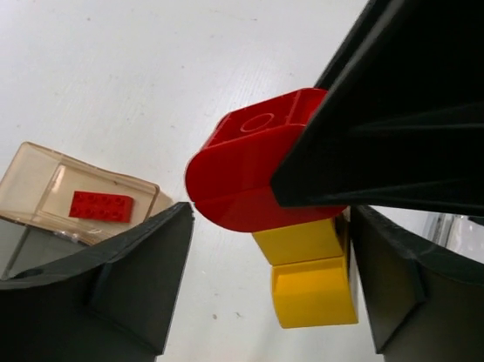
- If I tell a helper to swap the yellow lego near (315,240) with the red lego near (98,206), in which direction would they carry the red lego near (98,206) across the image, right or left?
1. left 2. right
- 2
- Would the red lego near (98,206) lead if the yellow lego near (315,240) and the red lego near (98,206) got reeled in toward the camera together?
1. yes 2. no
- 2
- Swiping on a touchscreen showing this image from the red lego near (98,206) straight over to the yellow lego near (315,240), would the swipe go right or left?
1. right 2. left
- 1
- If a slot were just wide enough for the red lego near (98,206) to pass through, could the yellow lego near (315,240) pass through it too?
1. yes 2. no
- 1
